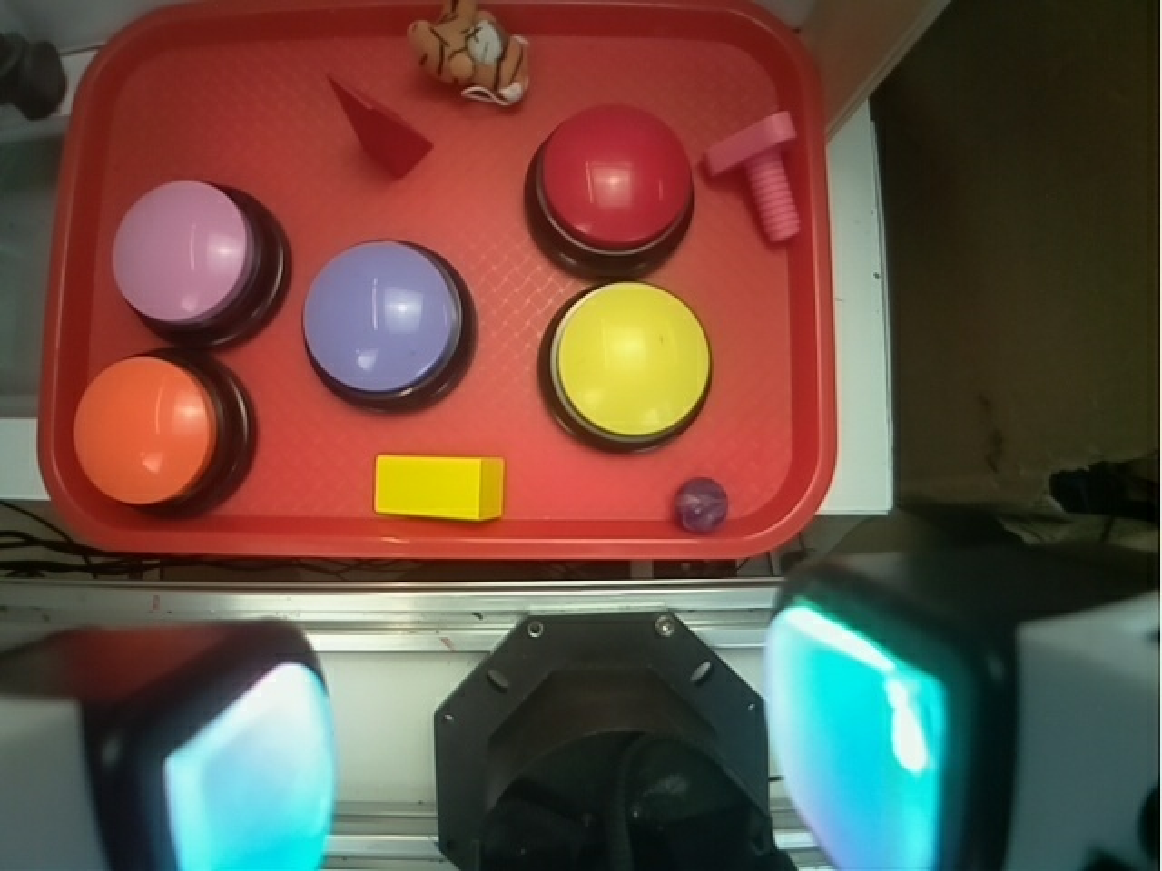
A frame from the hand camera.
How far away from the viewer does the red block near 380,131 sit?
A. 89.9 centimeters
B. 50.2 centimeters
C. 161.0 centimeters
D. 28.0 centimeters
D.
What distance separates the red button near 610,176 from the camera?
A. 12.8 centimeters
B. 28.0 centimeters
B.
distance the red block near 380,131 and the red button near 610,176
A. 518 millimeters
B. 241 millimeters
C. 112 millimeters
C.
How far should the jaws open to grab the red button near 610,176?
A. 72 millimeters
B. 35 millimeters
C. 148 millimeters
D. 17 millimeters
A.
